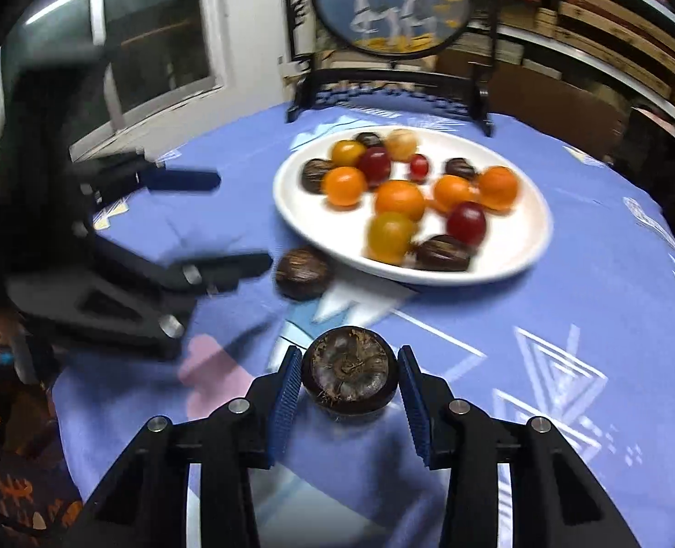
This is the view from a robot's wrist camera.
The desk at pixel x=578, y=318 appears at a camera distance of 160 mm.
From where the picture was taken, pixel x=437, y=244 is about 174 mm away.
Between pixel x=249, y=513 and pixel x=533, y=235, the greater distance from the camera belongs to pixel x=533, y=235.
